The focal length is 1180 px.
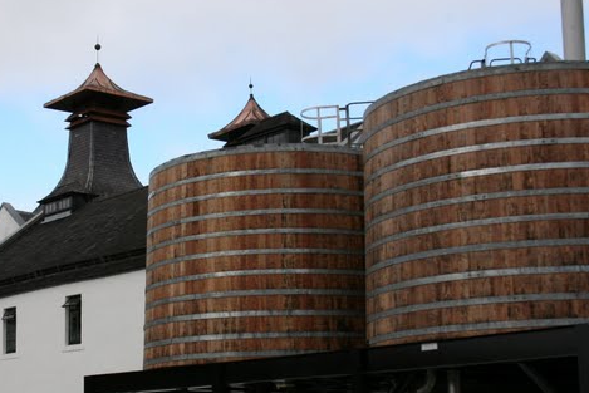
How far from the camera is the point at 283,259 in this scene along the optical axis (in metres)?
18.0

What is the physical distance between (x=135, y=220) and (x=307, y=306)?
52.7ft

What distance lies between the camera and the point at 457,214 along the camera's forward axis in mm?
14729

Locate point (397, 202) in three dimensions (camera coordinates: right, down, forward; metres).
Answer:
(1.31, 0.09, 15.47)

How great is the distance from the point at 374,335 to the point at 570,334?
3.11m

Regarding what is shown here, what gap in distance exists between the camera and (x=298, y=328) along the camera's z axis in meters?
17.8

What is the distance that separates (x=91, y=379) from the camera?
21034mm

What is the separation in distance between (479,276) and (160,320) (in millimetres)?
6322

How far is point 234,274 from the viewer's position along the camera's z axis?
18.1m

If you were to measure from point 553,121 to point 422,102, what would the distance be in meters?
1.65

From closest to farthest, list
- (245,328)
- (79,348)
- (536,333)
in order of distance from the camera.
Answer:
(536,333) → (245,328) → (79,348)

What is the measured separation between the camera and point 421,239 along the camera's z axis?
15.0m

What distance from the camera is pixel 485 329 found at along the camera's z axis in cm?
1435

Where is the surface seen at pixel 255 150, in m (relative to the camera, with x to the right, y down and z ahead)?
(-0.61, -0.72, 18.55)

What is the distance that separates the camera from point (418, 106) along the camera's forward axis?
15352 mm

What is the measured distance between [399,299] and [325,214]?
3369 millimetres

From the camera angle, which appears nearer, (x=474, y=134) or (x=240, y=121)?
(x=474, y=134)

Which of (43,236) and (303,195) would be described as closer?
(303,195)

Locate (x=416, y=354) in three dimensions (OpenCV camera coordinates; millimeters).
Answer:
(1496, 1960, 14770)

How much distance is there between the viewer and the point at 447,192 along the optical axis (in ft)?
48.7

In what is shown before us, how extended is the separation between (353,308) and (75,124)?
104 ft

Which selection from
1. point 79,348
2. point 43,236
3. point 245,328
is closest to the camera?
point 245,328
